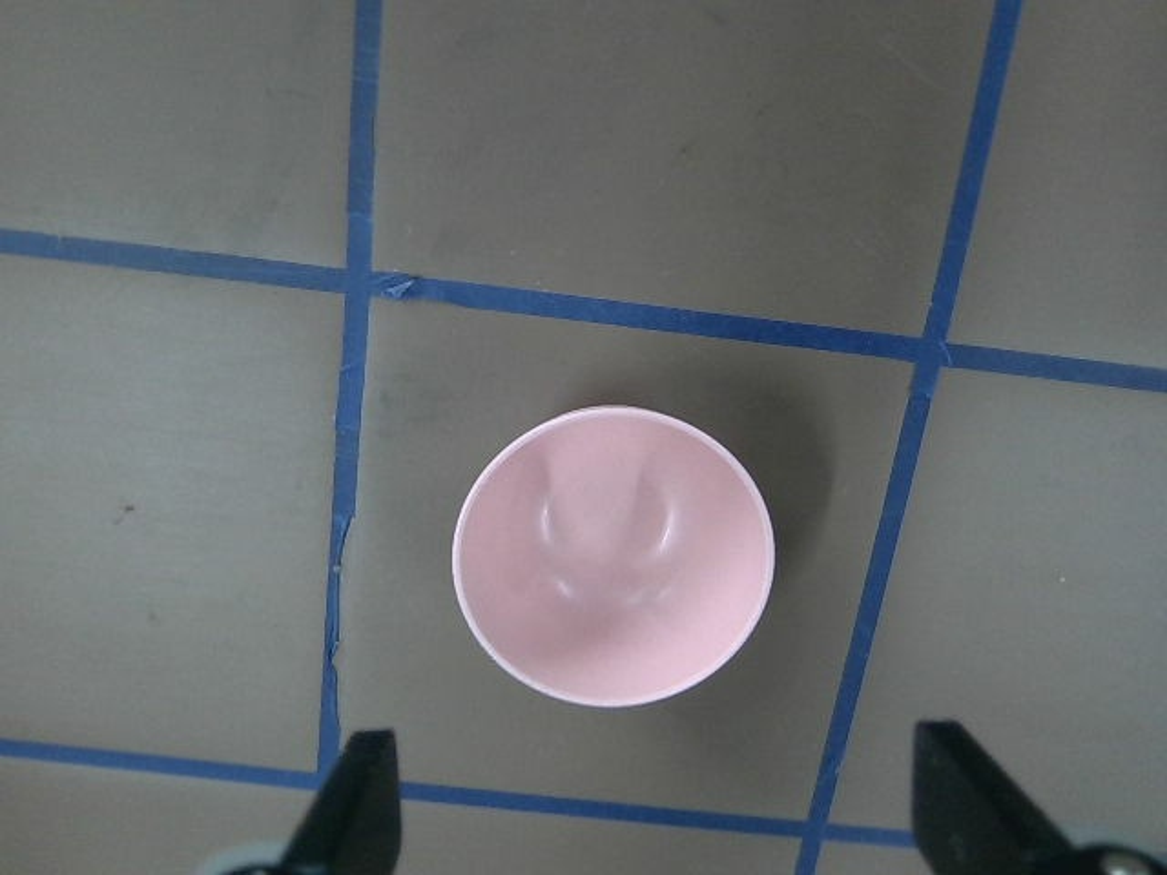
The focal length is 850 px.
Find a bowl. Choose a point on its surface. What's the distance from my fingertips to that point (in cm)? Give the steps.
Where the fingertips would meet: at (650, 745), depth ≈ 16.0 cm
Bowl: at (613, 536), depth ≈ 36.6 cm
Forward = object depth - fingertip depth = 36.6 - 16.0 = 20.6 cm
Right of the fingertips ≈ 0.0 cm
Down from the fingertips ≈ -1.6 cm
Total distance = sqrt(forward^2 + right^2 + down^2) = sqrt(20.6^2 + 0.0^2 + (-1.6)^2) = 20.7 cm
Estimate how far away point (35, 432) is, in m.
0.353
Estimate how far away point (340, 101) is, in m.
0.319
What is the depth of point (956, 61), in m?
0.317
